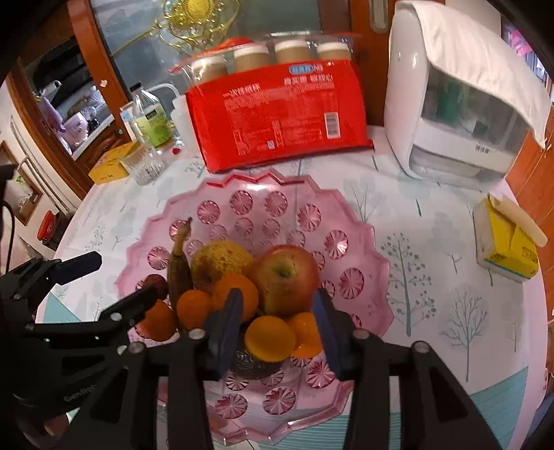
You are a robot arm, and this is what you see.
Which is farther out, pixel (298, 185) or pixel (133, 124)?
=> pixel (133, 124)
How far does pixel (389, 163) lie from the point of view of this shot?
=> 31.5 cm
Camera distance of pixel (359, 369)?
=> 6.2 cm
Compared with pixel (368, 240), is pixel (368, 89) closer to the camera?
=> no
